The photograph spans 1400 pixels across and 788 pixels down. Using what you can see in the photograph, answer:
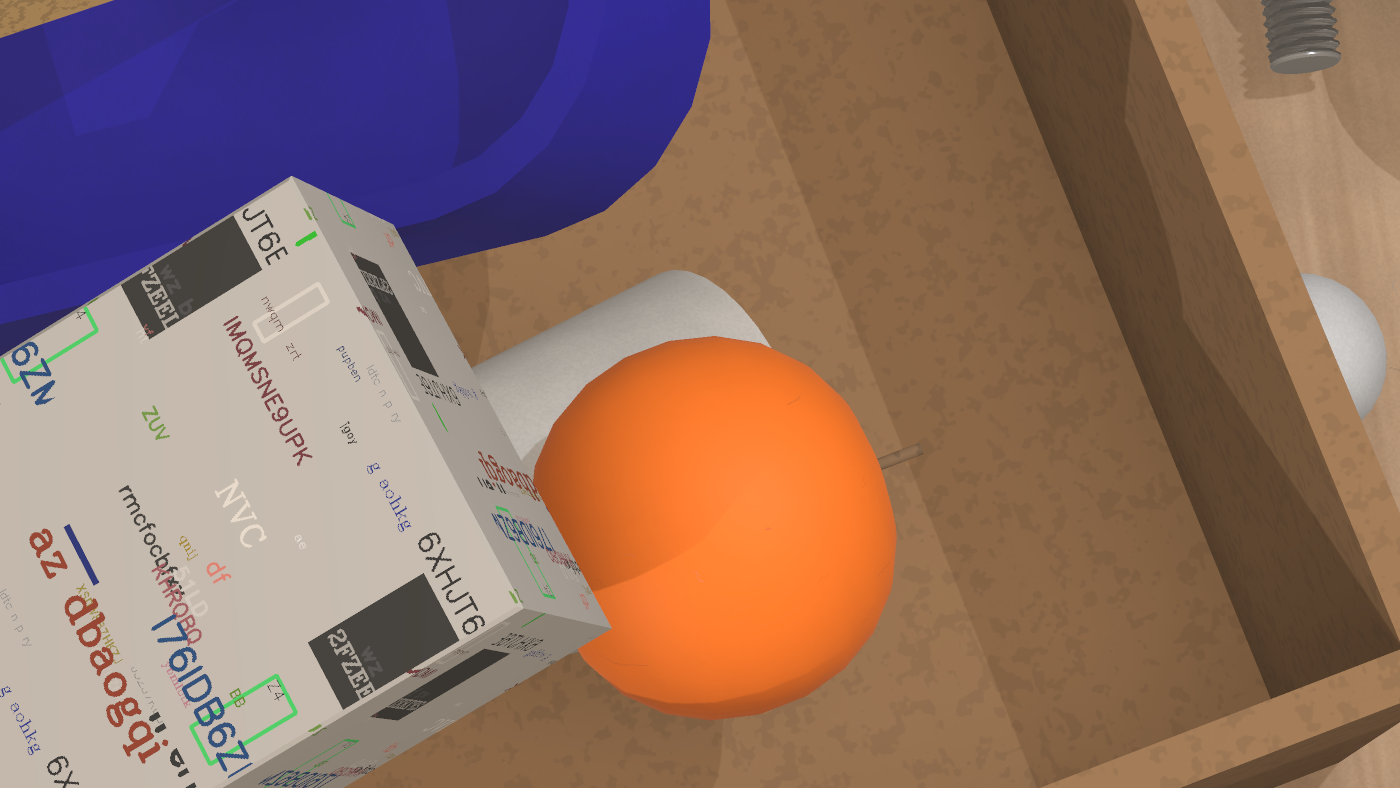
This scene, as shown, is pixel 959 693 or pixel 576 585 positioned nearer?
pixel 576 585

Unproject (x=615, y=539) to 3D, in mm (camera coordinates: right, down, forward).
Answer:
(-16, 28, 849)

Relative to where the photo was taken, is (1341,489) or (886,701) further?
(886,701)

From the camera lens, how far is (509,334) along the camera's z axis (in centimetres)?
100.6

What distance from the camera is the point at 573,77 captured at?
0.83 m

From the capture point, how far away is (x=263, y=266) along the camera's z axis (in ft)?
2.60

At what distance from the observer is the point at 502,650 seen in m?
0.80

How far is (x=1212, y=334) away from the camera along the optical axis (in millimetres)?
896

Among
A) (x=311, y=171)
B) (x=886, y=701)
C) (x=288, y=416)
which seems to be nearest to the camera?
(x=288, y=416)

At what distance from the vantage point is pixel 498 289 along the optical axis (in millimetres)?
1008

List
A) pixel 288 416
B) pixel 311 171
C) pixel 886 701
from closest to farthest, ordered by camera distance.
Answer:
pixel 288 416 < pixel 311 171 < pixel 886 701

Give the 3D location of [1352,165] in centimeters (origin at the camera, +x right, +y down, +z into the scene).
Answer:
(15.2, -5.3, 101.6)

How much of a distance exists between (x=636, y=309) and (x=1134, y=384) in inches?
5.13

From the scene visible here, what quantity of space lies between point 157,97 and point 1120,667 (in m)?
0.25

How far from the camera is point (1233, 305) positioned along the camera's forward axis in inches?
33.99

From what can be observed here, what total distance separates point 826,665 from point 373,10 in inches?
6.57

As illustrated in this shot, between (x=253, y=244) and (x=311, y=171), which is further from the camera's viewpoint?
(x=311, y=171)

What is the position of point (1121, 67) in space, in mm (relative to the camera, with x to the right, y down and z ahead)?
(86, -66, 886)

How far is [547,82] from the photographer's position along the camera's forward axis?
83.6 cm

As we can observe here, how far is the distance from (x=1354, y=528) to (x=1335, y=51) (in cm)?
20.1

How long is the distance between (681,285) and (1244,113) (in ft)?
0.51

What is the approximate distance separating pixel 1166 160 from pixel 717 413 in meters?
0.11

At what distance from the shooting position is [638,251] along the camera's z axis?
3.311 feet
